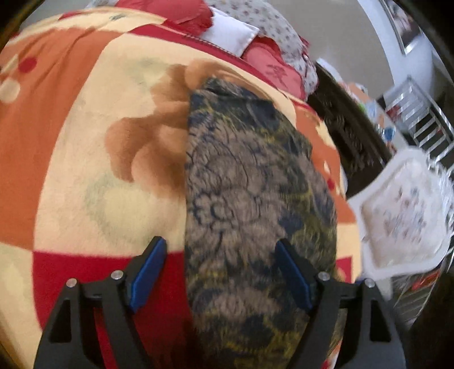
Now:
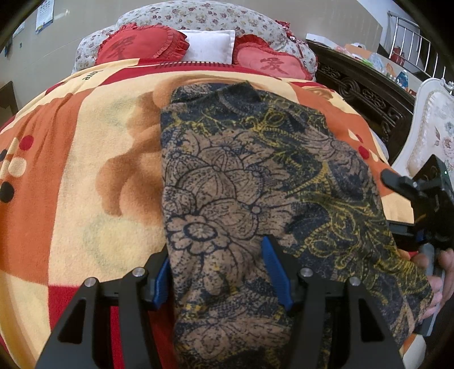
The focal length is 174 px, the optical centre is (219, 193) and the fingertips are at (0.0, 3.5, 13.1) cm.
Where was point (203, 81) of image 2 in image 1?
[232, 78]
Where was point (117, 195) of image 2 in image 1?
[129, 159]
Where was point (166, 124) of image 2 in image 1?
[198, 106]
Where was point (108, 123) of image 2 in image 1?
[131, 78]
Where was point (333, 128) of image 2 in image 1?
[314, 156]
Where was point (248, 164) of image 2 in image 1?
[260, 164]
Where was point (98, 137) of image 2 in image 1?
[115, 89]
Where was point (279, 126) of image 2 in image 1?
[282, 145]
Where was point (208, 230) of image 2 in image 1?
[228, 212]
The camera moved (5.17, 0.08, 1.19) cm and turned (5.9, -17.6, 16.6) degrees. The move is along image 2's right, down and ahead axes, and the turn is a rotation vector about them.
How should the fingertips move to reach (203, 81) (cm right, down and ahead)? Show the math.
Same point in image 1: (232, 78)
Lens distortion: large, but it mostly cancels out here
With the camera's turn undone = (232, 78) rotated by (-5.9, 17.6, -16.6) degrees = (254, 91)
Shift in x = 254 - 203 = 51 px
Pixels from centre = 254 - 219 = 35 px
Depth = (focal length · move right - pixels from centre · move ahead) / shift = (174 · 5.17 - 35 · 1.19) / 51 = (899.58 - 41.65) / 51 = 857.93 / 51 = 16.8 cm
Right of the camera ≈ -1.8 cm
Down from the camera ≈ -12.9 cm
From the fingertips = (right, down, depth) - fingertips = (-1.8, -12.9, 16.8) - (0.0, 3.5, 13.1) = (-1.8, -16.4, 3.7) cm
If I closed now, would that point be between the fingertips? no
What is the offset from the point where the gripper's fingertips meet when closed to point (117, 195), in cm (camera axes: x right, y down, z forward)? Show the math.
Same point in image 1: (129, 159)
Lens distortion: too large to triangulate
Depth by eye ≈ 12.6 cm
Right of the camera ≈ -8.5 cm
Down from the camera ≈ 0.2 cm
From the fingertips = (right, down, depth) - fingertips = (-8.5, 0.2, 12.6) - (0.0, 3.5, 13.1) = (-8.5, -3.3, -0.5) cm
If I closed now, would that point be between the fingertips? no
